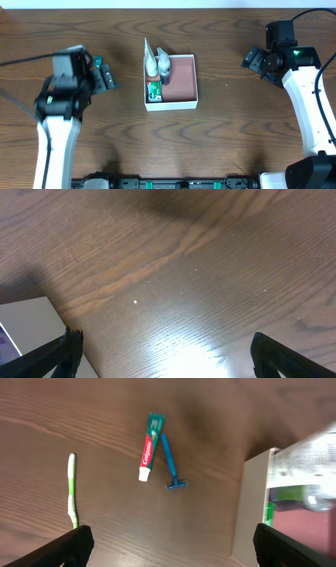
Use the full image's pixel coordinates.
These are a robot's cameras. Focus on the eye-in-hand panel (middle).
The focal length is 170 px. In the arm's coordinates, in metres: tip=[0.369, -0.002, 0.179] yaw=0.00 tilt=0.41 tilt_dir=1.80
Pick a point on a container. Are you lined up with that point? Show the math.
Container: at (23, 326)
Spot straight below the gripper: (178, 299)
Error right in the picture ≈ -0.211 m
Error up in the picture ≈ -0.032 m
Picture right, in the arm's axes = (cos(yaw), sin(yaw)) = (cos(0.00), sin(0.00)) = (1.000, 0.000)
Picture up, in the arm's axes = (-sin(yaw), cos(yaw)) = (0.000, 1.000)
Move = error right × picture right + error up × picture up = -0.211 × (1.000, 0.000) + (-0.032) × (0.000, 1.000) = (-0.211, -0.032) m
Goal = tip + move = (0.369, -0.002) + (-0.211, -0.032) = (0.158, -0.034) m
Length of the move = √((-0.211)² + (-0.032)²) = 0.213 m
Lined up (within 0.02 m)? 0.213 ≥ 0.02, so no
